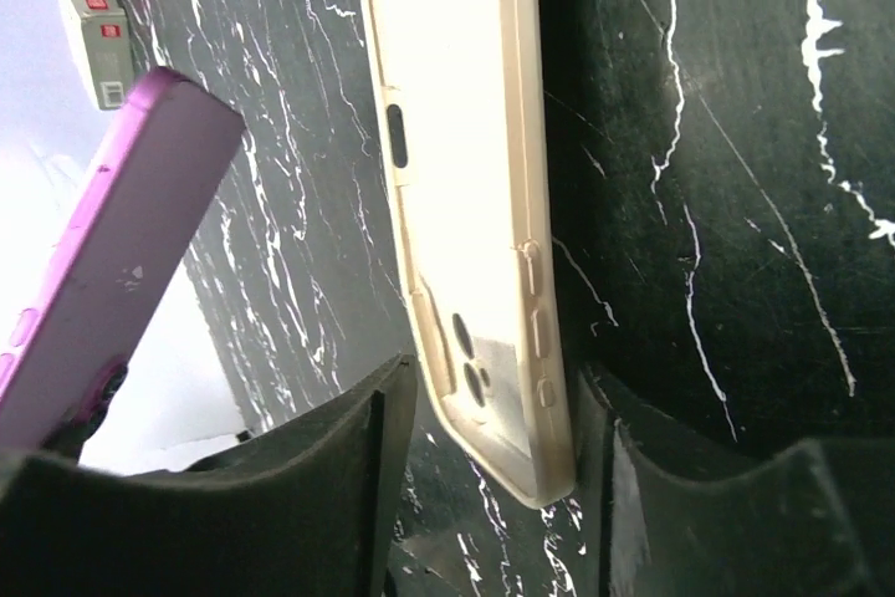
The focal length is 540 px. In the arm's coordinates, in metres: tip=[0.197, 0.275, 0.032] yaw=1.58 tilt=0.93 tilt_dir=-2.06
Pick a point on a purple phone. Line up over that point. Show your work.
Purple phone: at (103, 249)
Where the gripper would land: (490, 367)
Offset right in the image: about -0.100 m
Offset up in the image: about 0.024 m
Image right, in the arm's axes = (cos(yaw), sin(yaw)) = (cos(1.58), sin(1.58)) = (-0.009, 1.000)
Image up, in the arm's axes = (-sin(yaw), cos(yaw)) = (-1.000, -0.009)
Move = offset right * image right + offset up * image up = -0.100 * (-0.009, 1.000) + 0.024 * (-1.000, -0.009) = (-0.023, -0.100) m
Goal = tip + move = (0.197, 0.275) + (-0.023, -0.100) = (0.174, 0.175) m
Length of the move = sqrt((-0.023)^2 + (-0.100)^2) = 0.103 m
Lined up already (within 0.02 m)? 0.103 >= 0.02, so no
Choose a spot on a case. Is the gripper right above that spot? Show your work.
Case: at (470, 224)
Where the gripper would land: (490, 367)
Offset right in the image: about -0.008 m
Offset up in the image: about 0.039 m
Image right, in the arm's axes = (cos(yaw), sin(yaw)) = (cos(1.58), sin(1.58)) = (-0.009, 1.000)
Image up, in the arm's axes = (-sin(yaw), cos(yaw)) = (-1.000, -0.009)
Move = offset right * image right + offset up * image up = -0.008 * (-0.009, 1.000) + 0.039 * (-1.000, -0.009) = (-0.039, -0.008) m
Goal = tip + move = (0.197, 0.275) + (-0.039, -0.008) = (0.158, 0.267) m
Length of the move = sqrt((-0.039)^2 + (-0.008)^2) = 0.040 m
Lined up (within 0.02 m)? 0.040 >= 0.02, so no
